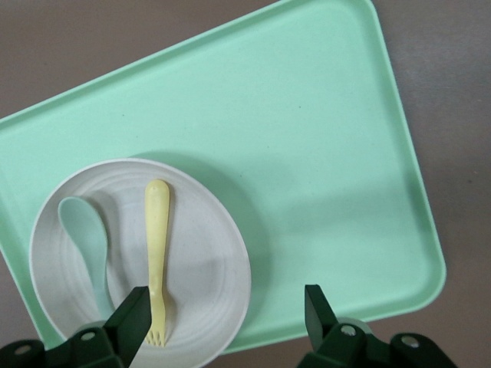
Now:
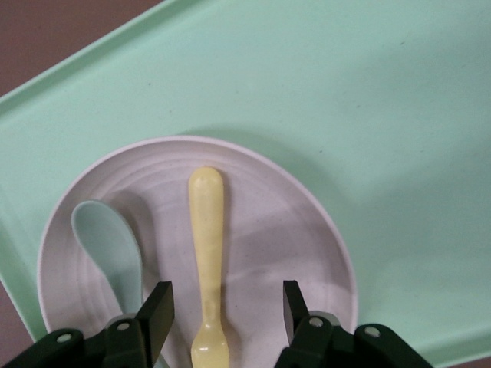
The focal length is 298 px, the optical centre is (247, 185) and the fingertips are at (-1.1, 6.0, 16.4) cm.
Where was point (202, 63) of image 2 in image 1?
[161, 104]
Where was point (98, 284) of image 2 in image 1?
[74, 258]
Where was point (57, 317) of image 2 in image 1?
[42, 279]
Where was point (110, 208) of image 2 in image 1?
[87, 203]
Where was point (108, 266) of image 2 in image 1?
[83, 245]
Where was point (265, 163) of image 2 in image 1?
[195, 183]
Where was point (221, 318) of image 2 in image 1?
[162, 288]
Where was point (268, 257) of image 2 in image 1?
[198, 247]
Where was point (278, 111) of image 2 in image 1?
[213, 144]
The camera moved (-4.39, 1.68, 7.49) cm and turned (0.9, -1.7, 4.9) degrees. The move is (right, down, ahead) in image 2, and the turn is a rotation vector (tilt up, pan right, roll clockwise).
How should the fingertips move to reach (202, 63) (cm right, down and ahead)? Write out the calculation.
Match in image 1: (161, 104)
Lens distortion: small
Without the rotation = (161, 104) rotated by (-0.9, 1.7, -4.9) degrees = (165, 117)
Shift in y = 117 - 63 = 54 px
Pixels from centre = 117 - 185 = -68 px
Depth = (focal length * move down - pixels from centre * move ahead) / shift = (298 * 1.68 - (-68) * 7.49) / 54 = (500.64 - (-509.32)) / 54 = 1009.96 / 54 = 18.7 cm
Right of the camera = (x - centre x) * depth / focal length = (202 - 247) * 18.7 / 298 = -2.8 cm
Down from the camera = (y - centre y) * depth / focal length = (63 - 185) * 18.7 / 298 = -7.7 cm
Offset = (right, down, depth) - fingertips = (-2.8, -7.7, 18.7) - (-1.1, 6.0, 16.4) = (-1.7, -13.7, 2.3) cm
If I closed now, would that point be between the fingertips? no
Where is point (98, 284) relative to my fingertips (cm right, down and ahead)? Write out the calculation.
Match in image 1: (74, 258)
Lens distortion: small
Without the rotation = (74, 258) rotated by (-0.9, 1.7, -4.9) degrees = (92, 276)
Shift in y = 276 - 284 = -8 px, too small to triangulate
Depth by eye: about 20.7 cm
Right of the camera: about -10.5 cm
Down from the camera: about 7.0 cm
Offset = (right, down, depth) - fingertips = (-10.5, 7.0, 20.7) - (-1.1, 6.0, 16.4) = (-9.4, 1.0, 4.3) cm
If I closed now, would that point be between the fingertips? no
